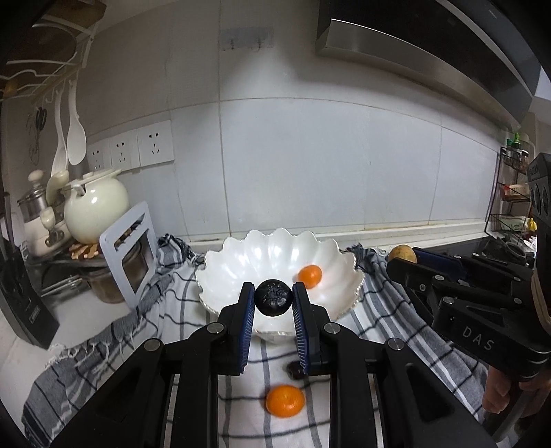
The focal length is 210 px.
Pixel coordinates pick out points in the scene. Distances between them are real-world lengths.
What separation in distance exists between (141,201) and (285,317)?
1.362 feet

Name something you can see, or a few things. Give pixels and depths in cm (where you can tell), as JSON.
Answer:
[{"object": "orange fruit", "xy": [308, 277]}, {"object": "bowl", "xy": [343, 272], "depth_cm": 38.0}, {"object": "dark round fruit", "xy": [273, 302], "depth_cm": 11.4}, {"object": "tiled wall", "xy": [310, 165], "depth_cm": 44.0}, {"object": "checked cloth", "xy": [114, 344], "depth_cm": 24.8}]

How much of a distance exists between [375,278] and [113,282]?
0.530m

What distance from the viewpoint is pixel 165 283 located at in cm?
38.6

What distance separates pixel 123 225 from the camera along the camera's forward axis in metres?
0.314

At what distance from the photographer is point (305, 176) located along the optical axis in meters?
0.451

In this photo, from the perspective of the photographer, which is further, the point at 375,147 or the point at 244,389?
the point at 375,147

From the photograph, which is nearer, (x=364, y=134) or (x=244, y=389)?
(x=244, y=389)

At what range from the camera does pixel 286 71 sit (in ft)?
1.115

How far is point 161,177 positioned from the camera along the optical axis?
41.7cm

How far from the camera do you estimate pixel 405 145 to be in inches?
16.84

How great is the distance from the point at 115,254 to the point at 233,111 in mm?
349

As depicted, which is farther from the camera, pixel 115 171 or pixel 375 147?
pixel 375 147

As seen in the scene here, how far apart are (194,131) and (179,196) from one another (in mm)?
150

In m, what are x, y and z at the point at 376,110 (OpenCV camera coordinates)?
(0.240, -0.286, 0.386)

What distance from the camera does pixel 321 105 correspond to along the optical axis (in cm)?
37.9

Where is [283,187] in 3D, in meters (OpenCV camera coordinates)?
(0.023, -0.102, 0.458)

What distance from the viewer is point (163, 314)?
12.73 inches
